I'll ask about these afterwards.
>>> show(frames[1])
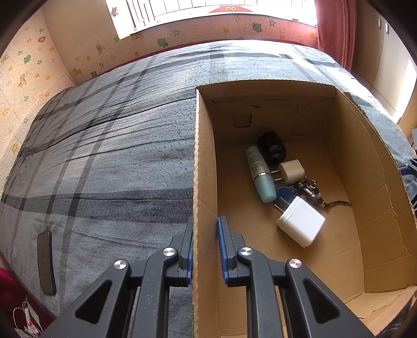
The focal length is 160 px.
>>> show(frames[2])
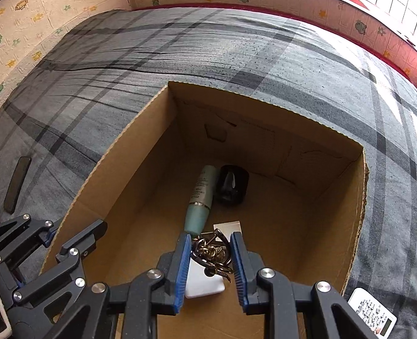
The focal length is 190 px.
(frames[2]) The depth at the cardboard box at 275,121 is 168 millimeters.
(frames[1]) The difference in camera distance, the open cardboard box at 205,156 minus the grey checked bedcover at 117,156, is -166 millimeters.
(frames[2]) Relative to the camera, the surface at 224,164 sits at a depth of 258 millimeters.
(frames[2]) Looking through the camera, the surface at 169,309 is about 59 millimeters away.
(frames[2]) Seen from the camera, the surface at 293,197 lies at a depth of 225 millimeters.
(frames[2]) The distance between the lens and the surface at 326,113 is 297 millimeters.
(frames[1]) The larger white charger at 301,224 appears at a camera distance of 151 millimeters.
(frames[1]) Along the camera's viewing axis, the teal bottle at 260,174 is 199 millimeters out.
